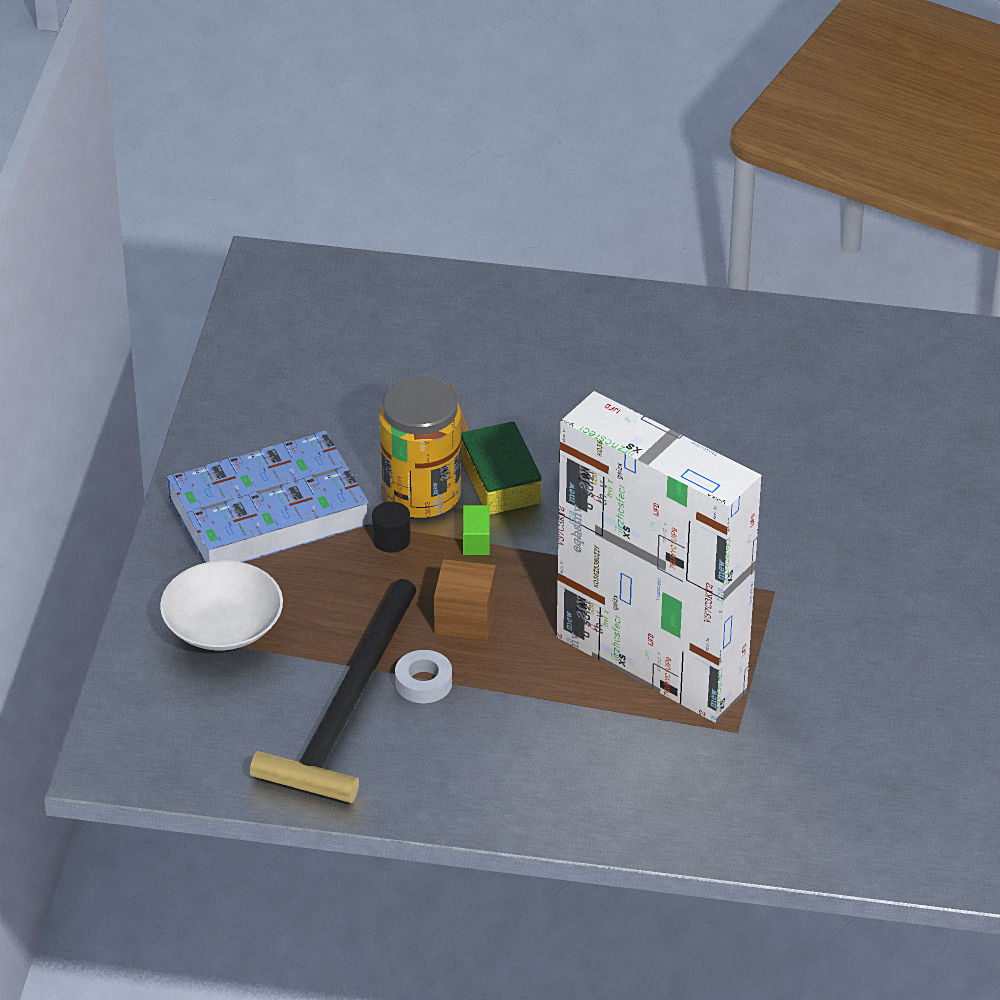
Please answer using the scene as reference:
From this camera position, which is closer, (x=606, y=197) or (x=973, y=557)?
(x=973, y=557)

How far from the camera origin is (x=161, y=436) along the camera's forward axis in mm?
5243

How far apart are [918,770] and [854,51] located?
1489 millimetres

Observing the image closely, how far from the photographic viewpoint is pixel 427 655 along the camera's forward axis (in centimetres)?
401.9

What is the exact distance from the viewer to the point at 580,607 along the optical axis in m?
4.01

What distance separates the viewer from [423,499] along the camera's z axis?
4174 millimetres

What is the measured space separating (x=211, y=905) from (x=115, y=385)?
0.65 metres

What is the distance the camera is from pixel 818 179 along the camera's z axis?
16.210 ft

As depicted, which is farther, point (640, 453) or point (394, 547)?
point (394, 547)

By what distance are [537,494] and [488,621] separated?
210 millimetres

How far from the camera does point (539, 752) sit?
12.942ft

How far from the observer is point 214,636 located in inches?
159.85

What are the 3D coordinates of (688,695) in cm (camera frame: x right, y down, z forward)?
(19.7, 20.5, 397.6)

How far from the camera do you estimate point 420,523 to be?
4.19 meters

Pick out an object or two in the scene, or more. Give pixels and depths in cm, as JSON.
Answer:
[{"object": "box", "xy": [656, 555], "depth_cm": 387.6}, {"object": "book", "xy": [268, 500], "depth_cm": 417.1}]

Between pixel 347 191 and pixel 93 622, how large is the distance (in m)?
1.16

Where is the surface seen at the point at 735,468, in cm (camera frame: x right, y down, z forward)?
(23.6, -3.2, 379.7)

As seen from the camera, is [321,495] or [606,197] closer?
[321,495]
